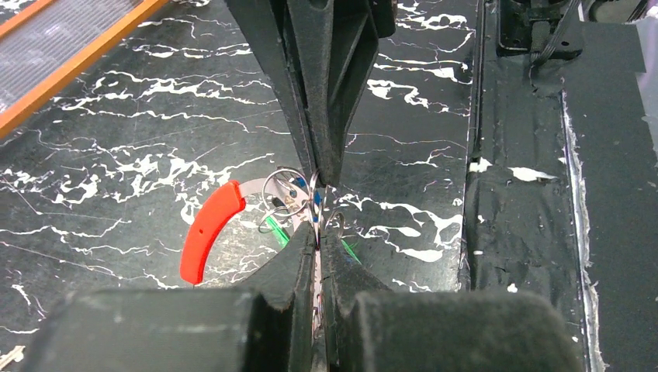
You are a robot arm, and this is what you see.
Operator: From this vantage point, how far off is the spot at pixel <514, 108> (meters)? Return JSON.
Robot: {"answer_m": 0.283}
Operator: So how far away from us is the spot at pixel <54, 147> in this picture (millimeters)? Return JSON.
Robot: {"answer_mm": 335}
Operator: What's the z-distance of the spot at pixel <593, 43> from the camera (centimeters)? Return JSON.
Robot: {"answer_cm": 30.0}
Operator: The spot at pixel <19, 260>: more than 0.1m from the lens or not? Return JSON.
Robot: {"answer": true}
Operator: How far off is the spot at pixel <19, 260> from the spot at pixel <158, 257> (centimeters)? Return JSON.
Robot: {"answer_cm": 12.5}
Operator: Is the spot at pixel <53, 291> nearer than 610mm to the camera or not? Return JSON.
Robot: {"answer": true}
